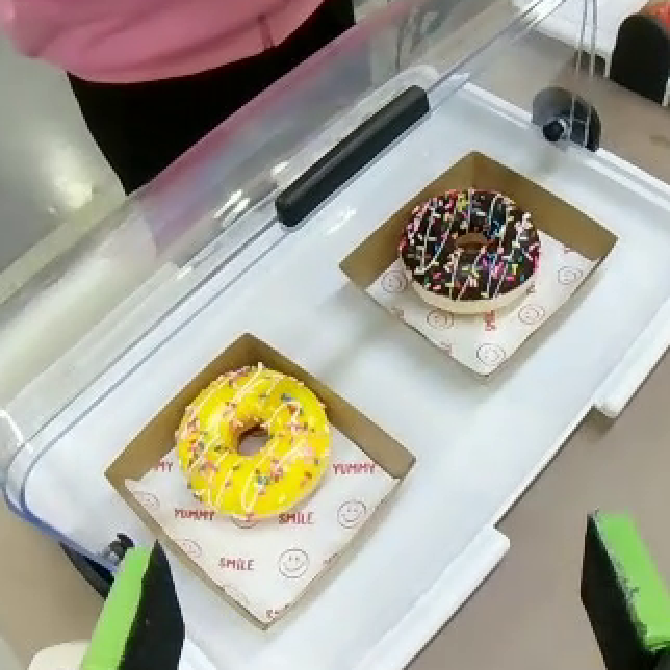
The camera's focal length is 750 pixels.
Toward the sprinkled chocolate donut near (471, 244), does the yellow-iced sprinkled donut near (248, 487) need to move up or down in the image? Up.
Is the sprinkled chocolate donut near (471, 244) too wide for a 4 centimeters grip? Yes.
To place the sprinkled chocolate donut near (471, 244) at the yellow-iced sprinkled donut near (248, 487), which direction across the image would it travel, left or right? Left.
